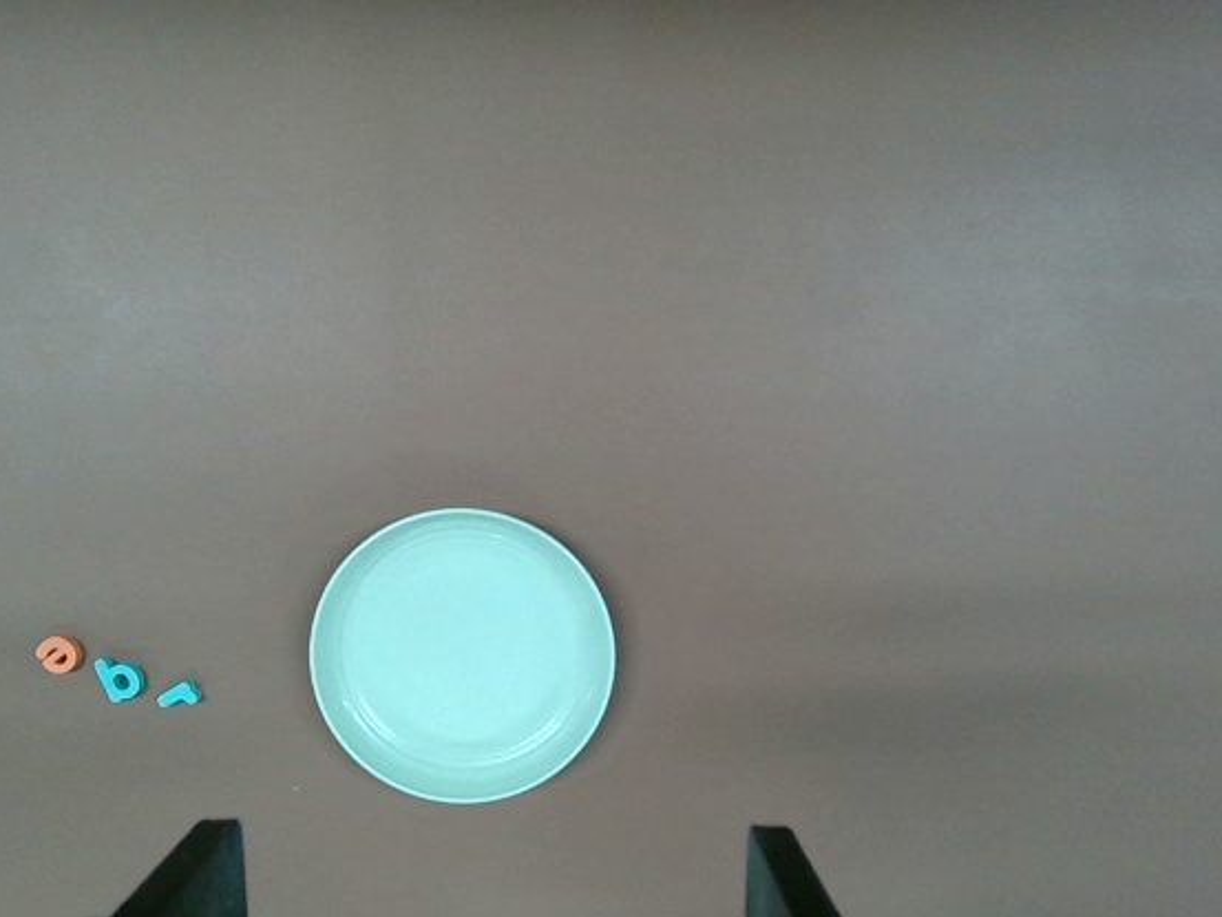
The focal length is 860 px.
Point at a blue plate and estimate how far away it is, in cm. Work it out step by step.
Pixel: (462, 630)
Opposite edges: (356, 549), (568, 762)
Apparent size = sqrt((568 - 356)^2 + (762 - 549)^2) = 301 px
Real size ≈ 19.8 cm
Depth = focal length * real size / apparent size = 860 * 19.8 / 301 = 56.6 cm
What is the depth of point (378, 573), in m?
0.56
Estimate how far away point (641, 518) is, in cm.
56.7
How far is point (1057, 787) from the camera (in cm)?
59.4
